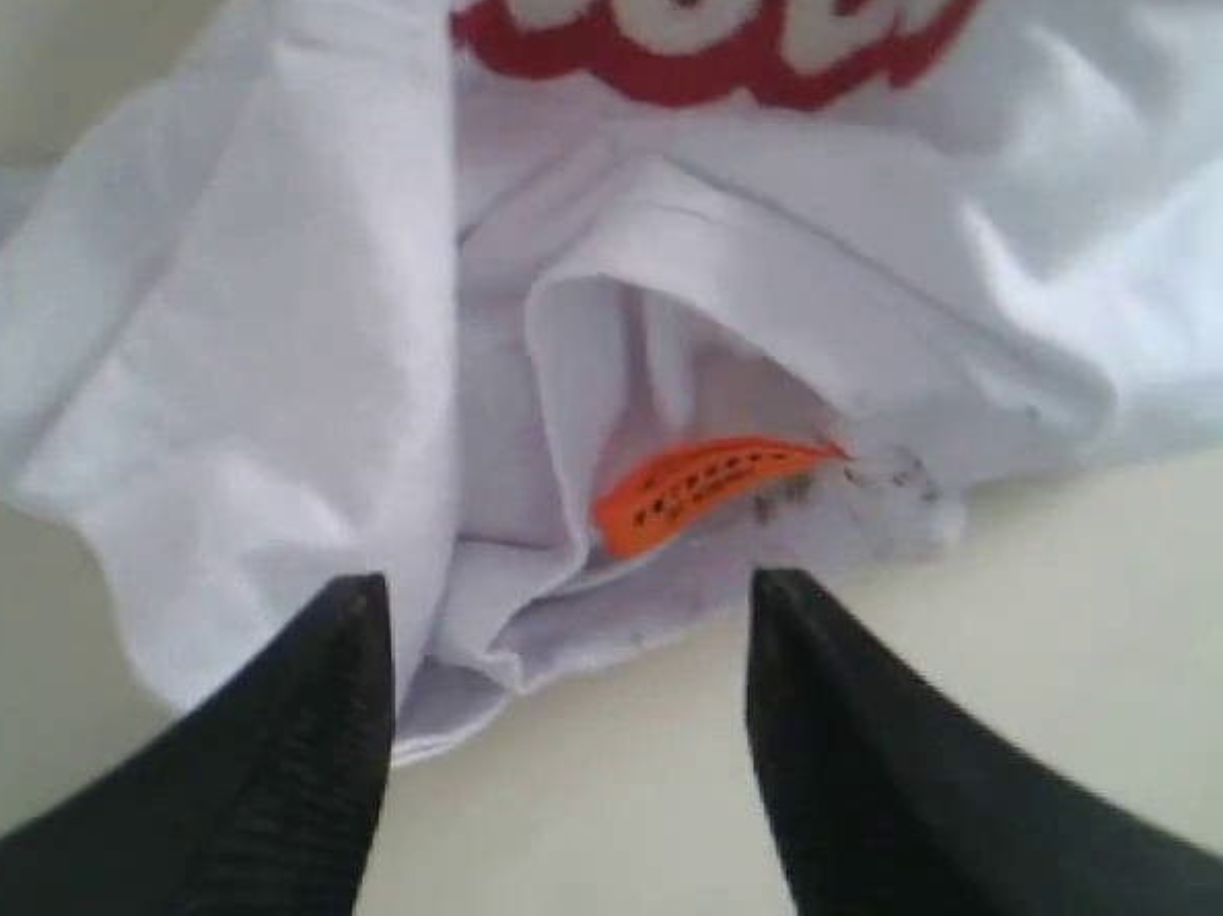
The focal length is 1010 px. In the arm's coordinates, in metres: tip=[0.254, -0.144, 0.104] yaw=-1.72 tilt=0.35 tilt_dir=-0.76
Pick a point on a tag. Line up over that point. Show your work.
Tag: at (709, 486)
Where the gripper would land: (461, 477)
Offset right in the image ≈ 0.052 m
Offset up in the image ≈ 0.001 m
Image right, in the arm's axes = (cos(yaw), sin(yaw)) = (cos(-1.72), sin(-1.72)) = (-0.149, -0.989)
Image up, in the arm's axes = (-sin(yaw), cos(yaw)) = (0.989, -0.149)
Move = offset right · image right + offset up · image up = 0.052 · (-0.149, -0.989) + 0.001 · (0.989, -0.149) = (-0.007, -0.052) m
Goal = tip + move = (0.254, -0.144) + (-0.007, -0.052) = (0.247, -0.196) m
Distance to move = √((-0.007)² + (-0.052)²) = 0.052 m
Already lined up (within 0.02 m)? 0.052 ≥ 0.02, so no
